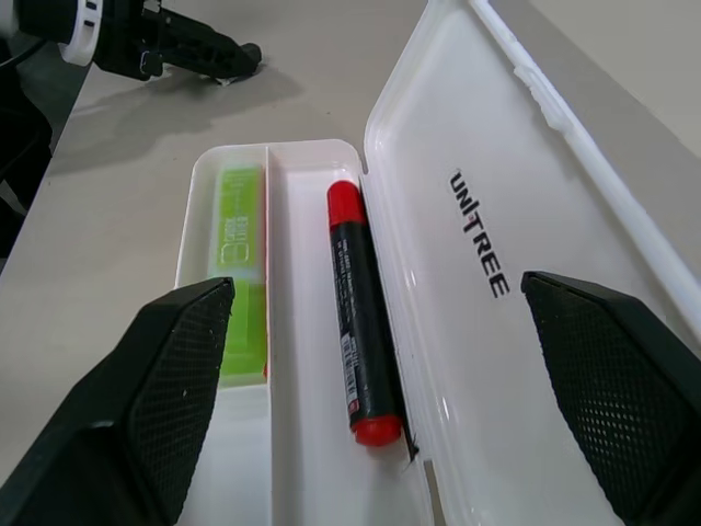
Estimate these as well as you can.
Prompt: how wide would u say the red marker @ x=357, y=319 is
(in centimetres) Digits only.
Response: 2

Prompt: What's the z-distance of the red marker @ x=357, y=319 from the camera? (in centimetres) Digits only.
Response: 17

